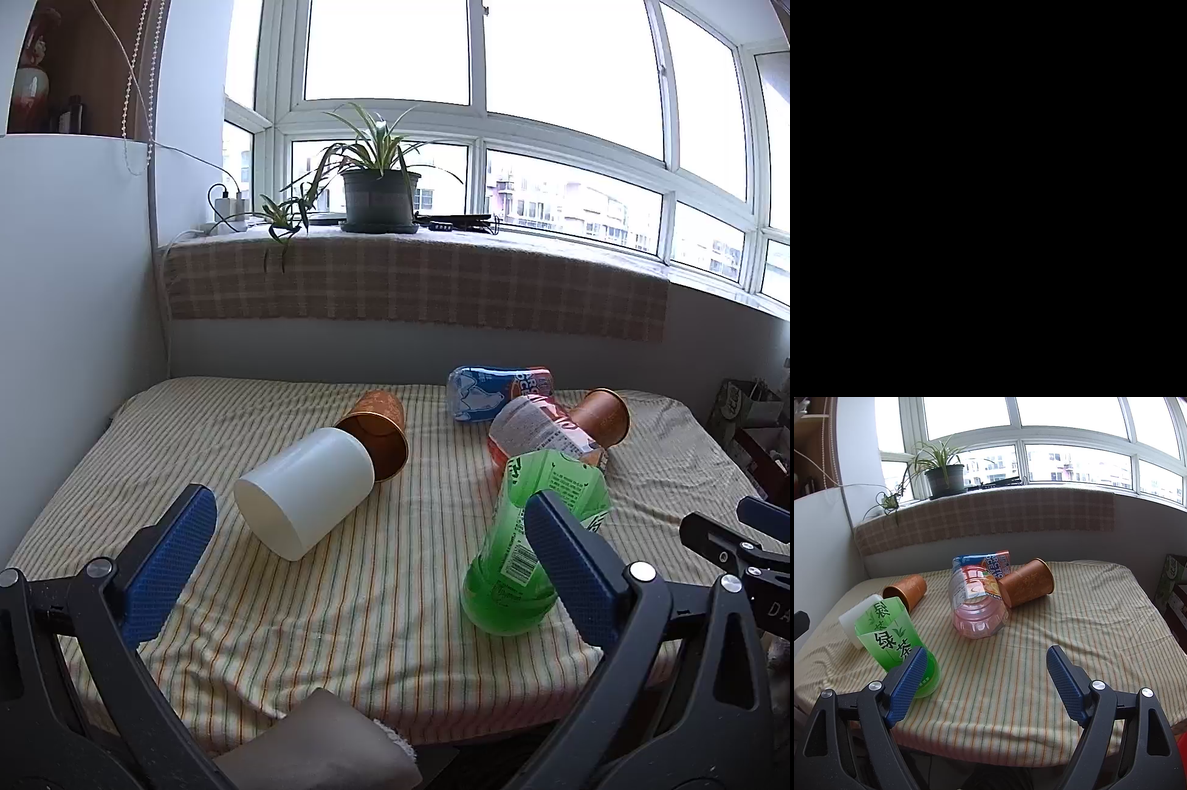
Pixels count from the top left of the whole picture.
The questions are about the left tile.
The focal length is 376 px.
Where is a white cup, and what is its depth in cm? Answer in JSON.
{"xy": [305, 490], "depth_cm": 24.2}
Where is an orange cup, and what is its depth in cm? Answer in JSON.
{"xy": [376, 430], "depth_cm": 33.6}
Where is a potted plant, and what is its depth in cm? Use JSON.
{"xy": [381, 195], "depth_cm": 58.0}
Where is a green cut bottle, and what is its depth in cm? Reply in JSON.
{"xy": [505, 577], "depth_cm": 17.4}
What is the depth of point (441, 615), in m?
0.214
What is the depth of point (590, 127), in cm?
97.6
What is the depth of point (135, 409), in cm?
43.4
